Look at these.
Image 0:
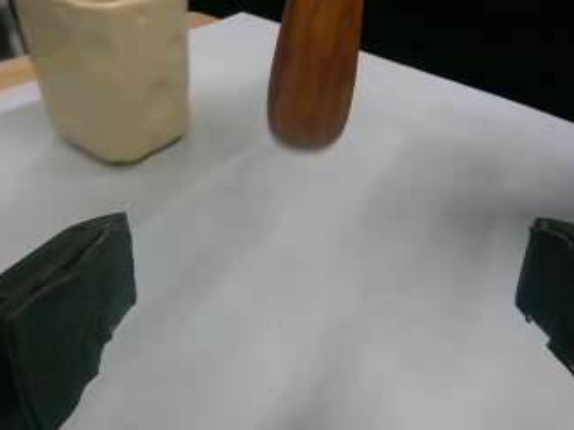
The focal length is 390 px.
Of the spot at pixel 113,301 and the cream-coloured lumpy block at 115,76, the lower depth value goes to the spot at pixel 113,301.
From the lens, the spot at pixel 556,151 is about 39.1 cm away.
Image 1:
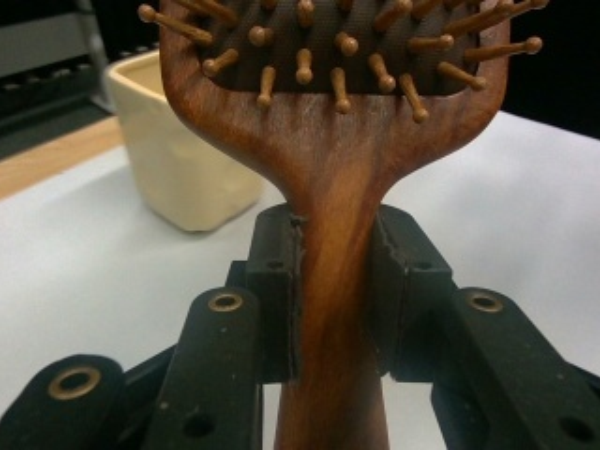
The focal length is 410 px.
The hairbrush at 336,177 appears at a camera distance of 8.3 cm.
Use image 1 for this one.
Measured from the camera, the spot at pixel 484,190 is 36.9 cm away.
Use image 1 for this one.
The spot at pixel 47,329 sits 24.4 cm from the camera.
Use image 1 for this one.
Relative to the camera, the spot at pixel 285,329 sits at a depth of 7.3 cm.
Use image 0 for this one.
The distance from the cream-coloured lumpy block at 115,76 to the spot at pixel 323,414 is 22.1 cm.
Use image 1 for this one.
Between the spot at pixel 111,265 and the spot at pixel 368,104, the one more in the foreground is the spot at pixel 368,104.
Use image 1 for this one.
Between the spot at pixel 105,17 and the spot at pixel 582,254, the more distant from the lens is the spot at pixel 105,17.
